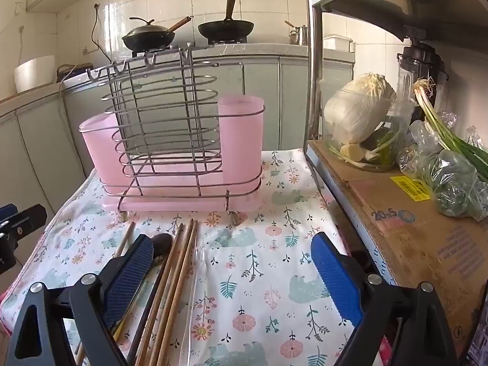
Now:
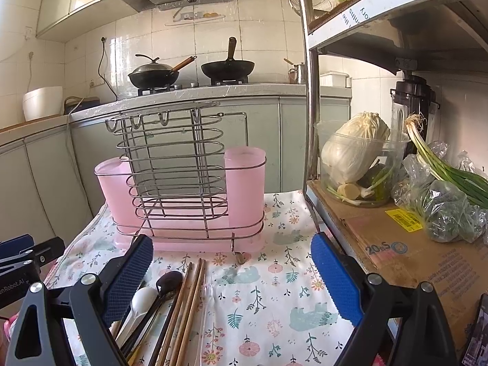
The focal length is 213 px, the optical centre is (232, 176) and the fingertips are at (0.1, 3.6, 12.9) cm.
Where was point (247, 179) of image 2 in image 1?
[244, 128]
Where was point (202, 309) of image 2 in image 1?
[192, 276]
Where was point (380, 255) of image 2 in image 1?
[386, 223]
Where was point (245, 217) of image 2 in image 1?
[241, 172]
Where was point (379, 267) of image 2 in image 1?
[386, 235]
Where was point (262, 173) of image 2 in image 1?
[261, 123]
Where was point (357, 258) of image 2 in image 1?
[362, 224]
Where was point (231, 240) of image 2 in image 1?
[225, 197]
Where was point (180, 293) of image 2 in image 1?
[169, 258]
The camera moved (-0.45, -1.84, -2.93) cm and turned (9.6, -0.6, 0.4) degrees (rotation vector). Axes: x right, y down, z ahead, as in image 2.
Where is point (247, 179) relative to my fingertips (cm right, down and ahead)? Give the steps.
Same point in image 1: (244, 128)
Lens distortion: small
Without the rotation = (244, 128) rotated by (-9.6, 0.6, -0.4) degrees = (246, 164)
Parallax in y = 164 - 179 = -15 px
Pixels from centre = 164 - 176 = -12 px
Depth = (focal length * move down - pixels from centre * move ahead) / parallax = (213 * (-1.84) - (-12) * (-2.93)) / (-15) = (-391.92 - 35.16) / (-15) = -427.08 / (-15) = 28.5 cm
Right of the camera = (x - centre x) * depth / focal length = (247 - 232) * 28.5 / 213 = 2.0 cm
Down from the camera = (y - centre y) * depth / focal length = (179 - 176) * 28.5 / 213 = 0.4 cm
From the fingertips = (right, down, depth) - fingertips = (2.0, 0.4, 28.5) - (0.1, 3.6, 12.9) = (1.9, -3.2, 15.6) cm
Between the fingers? no
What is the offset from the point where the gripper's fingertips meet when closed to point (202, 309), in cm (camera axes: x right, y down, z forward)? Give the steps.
Same point in image 1: (192, 276)
Lens distortion: too large to triangulate
Depth by eye ~ 23.8 cm
Right of the camera ~ -3.9 cm
Down from the camera ~ 17.5 cm
From the fingertips = (right, down, depth) - fingertips = (-3.9, 17.5, 23.8) - (0.1, 3.6, 12.9) = (-4.0, 13.9, 10.9) cm
Between the fingers? no
